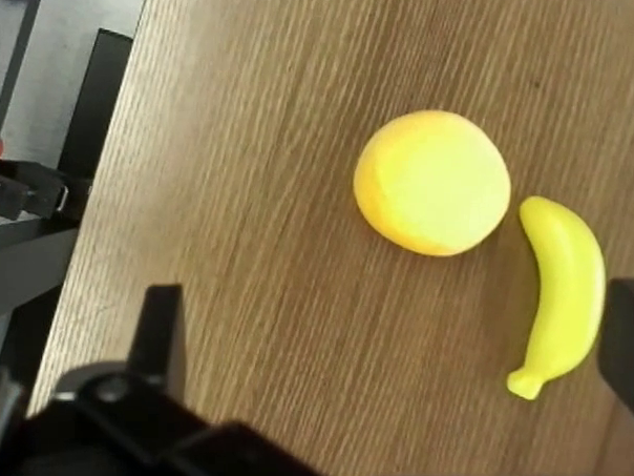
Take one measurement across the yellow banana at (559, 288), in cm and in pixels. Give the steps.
Real size ≈ 8.5 cm
Endpoints: (553, 379), (565, 207)
Apparent size = √((565 - 553)² + (379 - 207)²) = 172 px
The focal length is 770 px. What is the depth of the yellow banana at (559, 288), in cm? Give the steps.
Depth = focal length · real size / apparent size = 770 · 8.5 / 172 = 38.1 cm
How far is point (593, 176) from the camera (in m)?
0.391
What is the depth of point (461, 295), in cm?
39.5
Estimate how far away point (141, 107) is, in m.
0.388
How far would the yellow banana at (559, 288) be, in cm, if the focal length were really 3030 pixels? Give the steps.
Depth = focal length · real size / apparent size = 3030 · 8.5 / 172 = 149.7 cm
